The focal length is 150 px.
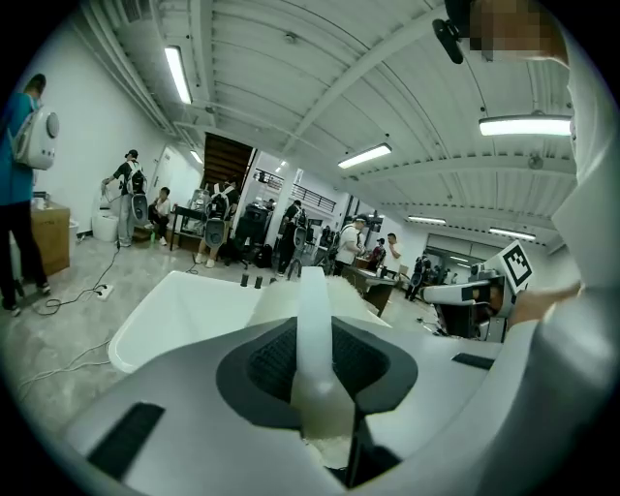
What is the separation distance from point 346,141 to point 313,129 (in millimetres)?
644

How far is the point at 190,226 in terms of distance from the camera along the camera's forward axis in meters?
2.888

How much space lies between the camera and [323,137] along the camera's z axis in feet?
7.821

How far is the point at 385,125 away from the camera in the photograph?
1.616 metres

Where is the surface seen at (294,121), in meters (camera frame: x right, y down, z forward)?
(-0.319, -2.171, 2.085)

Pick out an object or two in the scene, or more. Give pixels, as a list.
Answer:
- tub (175, 314)
- handle (315, 321)

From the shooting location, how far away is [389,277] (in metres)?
2.045

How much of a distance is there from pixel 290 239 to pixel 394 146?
259.3cm

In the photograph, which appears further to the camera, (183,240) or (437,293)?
(183,240)

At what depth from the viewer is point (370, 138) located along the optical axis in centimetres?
201.0

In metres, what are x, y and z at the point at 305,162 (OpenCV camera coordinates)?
(-0.168, -2.112, 3.390)

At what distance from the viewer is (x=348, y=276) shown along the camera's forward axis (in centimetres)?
196.0

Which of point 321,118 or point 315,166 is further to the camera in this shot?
point 315,166

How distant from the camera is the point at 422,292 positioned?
0.608 feet

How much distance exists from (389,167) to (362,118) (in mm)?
1337

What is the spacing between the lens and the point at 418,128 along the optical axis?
1.399 m

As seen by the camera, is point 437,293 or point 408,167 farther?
point 408,167

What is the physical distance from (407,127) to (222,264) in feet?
12.226
